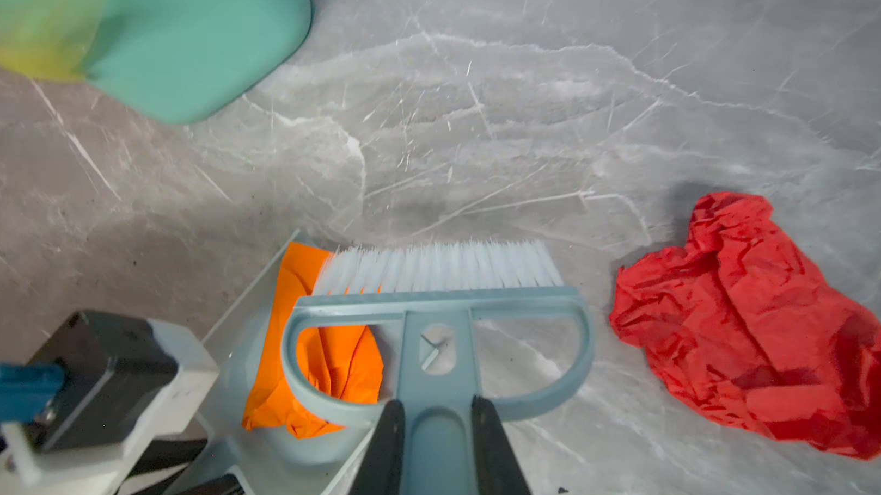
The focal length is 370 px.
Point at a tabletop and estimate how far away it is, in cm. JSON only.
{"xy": [550, 62], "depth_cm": 26.6}
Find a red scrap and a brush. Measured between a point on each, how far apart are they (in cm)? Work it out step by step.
Red scrap: at (766, 323), depth ≈ 17.0 cm
Brush: at (437, 305), depth ≈ 12.0 cm
Gap in the image plane ≈ 15.4 cm
Depth gap = 17.0 - 12.0 = 5.0 cm
Total distance = √(gap in the image plane² + depth gap²) = √(15.4² + 5.0²) = 16.2 cm
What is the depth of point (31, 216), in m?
0.36
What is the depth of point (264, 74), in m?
0.33
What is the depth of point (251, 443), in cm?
21.9
